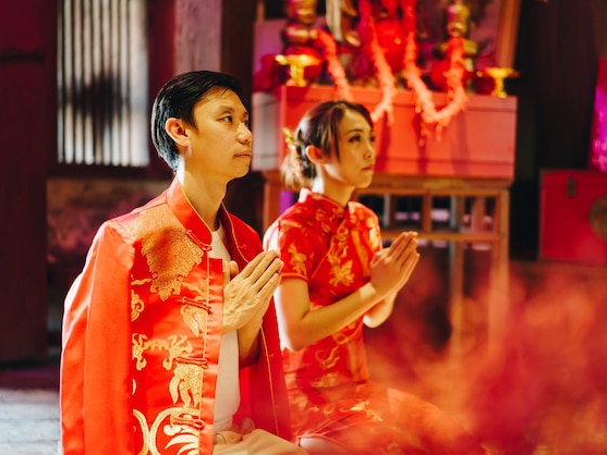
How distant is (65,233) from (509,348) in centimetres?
310

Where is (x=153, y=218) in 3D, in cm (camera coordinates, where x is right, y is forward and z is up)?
(-32, 179, 2)

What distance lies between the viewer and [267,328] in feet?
6.39

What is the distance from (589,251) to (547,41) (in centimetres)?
154

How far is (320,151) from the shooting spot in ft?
8.32

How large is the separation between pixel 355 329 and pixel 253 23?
3037 mm

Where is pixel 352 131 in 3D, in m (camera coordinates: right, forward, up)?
(0.15, 2.51, 0.29)

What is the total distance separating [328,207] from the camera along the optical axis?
2.54 meters

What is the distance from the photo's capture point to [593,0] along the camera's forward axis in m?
5.01

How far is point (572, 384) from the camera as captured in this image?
4.26 meters

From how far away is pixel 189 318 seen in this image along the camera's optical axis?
5.66ft

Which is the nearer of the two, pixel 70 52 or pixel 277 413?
pixel 277 413

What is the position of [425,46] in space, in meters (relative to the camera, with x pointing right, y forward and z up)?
(0.64, 4.40, 0.95)

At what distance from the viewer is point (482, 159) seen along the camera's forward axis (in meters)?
4.06

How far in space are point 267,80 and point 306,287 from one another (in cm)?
189

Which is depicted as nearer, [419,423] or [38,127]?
[419,423]

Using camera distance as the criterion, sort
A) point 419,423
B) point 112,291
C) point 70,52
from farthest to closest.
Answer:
point 70,52
point 419,423
point 112,291

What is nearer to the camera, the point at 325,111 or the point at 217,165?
the point at 217,165

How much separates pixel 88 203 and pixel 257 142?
2171mm

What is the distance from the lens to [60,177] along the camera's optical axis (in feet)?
18.9

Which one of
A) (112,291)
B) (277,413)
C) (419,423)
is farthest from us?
(419,423)

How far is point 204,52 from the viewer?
5.03 m

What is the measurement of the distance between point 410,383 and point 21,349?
2.24 meters
